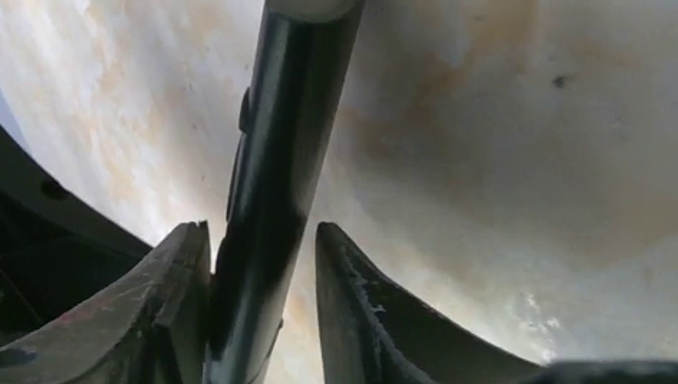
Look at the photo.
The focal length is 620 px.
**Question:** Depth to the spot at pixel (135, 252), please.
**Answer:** 0.180 m.

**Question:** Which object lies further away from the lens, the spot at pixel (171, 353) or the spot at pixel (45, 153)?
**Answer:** The spot at pixel (45, 153).

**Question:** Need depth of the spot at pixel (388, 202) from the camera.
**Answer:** 0.151 m.

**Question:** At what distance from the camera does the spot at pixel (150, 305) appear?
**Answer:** 0.091 m.

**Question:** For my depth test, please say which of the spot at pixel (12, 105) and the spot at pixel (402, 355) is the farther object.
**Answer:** The spot at pixel (12, 105).

